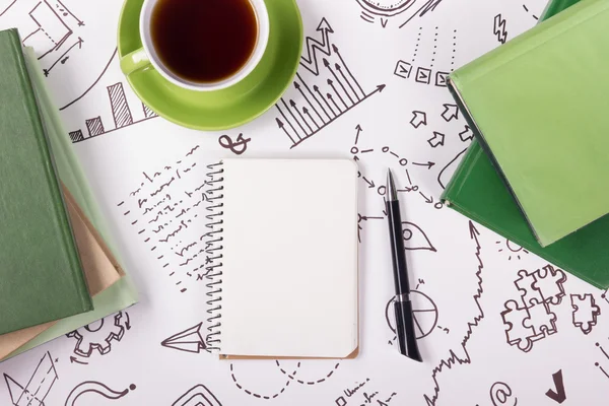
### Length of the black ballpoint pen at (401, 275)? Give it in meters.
0.140

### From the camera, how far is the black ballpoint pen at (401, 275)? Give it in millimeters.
533

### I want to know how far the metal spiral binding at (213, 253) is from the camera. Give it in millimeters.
538

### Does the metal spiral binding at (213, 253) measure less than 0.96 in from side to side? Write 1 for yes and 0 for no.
1

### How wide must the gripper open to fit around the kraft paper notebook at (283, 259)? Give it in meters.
0.107

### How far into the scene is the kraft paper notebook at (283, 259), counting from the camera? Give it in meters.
0.532

